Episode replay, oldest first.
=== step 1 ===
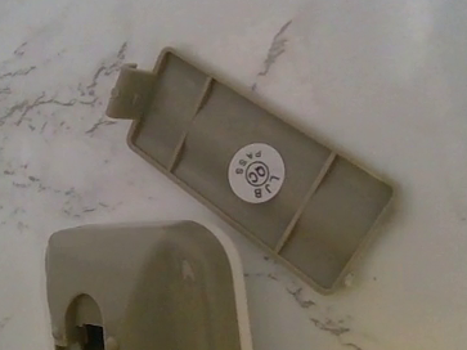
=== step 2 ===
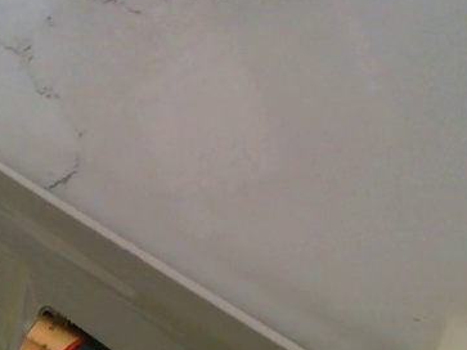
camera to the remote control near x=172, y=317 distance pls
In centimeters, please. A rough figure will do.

10

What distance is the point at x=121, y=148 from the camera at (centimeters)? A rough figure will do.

12

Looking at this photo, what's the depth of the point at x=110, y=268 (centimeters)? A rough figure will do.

11

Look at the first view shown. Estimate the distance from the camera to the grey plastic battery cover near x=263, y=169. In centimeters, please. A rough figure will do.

10

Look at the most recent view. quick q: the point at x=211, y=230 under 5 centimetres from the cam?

No.

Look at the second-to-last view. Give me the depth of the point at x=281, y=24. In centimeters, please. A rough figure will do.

10

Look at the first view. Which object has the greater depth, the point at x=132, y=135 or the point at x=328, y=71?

point at x=132, y=135

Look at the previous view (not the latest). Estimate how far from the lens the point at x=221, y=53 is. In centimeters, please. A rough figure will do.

10

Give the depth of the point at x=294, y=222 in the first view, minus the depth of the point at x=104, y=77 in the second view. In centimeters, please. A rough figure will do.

-2

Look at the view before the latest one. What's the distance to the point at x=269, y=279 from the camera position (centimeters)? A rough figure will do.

10

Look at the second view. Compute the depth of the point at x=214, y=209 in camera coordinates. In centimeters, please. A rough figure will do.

11

